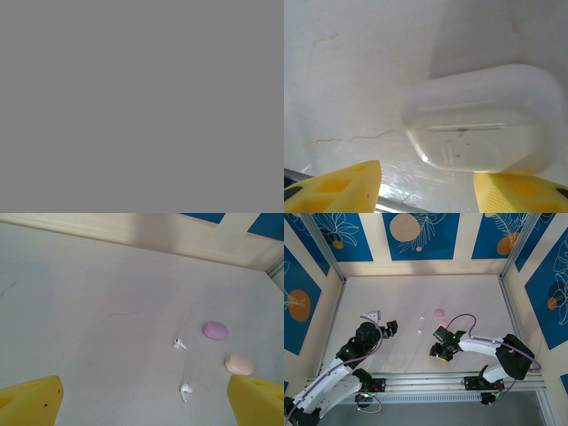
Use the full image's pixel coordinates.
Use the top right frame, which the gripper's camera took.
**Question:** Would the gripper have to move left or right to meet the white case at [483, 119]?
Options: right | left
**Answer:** right

